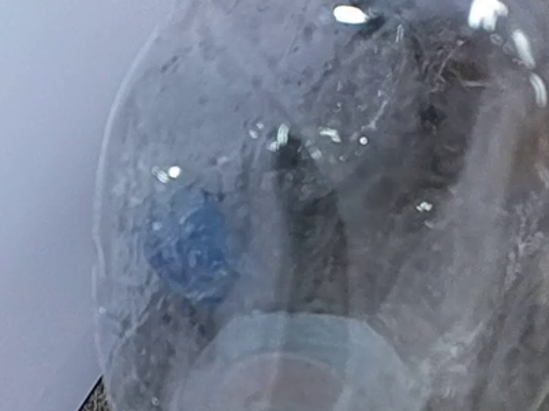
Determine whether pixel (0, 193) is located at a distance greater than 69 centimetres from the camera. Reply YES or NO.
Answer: NO
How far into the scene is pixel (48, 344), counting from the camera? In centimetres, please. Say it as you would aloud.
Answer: forty-eight centimetres
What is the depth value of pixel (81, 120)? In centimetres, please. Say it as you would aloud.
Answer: fifty centimetres
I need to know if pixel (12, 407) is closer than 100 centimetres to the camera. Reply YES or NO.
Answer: YES
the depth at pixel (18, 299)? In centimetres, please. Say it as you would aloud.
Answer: forty-six centimetres
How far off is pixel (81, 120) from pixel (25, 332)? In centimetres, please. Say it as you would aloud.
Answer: twenty-five centimetres
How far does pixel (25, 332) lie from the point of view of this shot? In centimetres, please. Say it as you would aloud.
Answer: forty-seven centimetres
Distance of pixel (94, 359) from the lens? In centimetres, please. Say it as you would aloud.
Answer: fifty-two centimetres
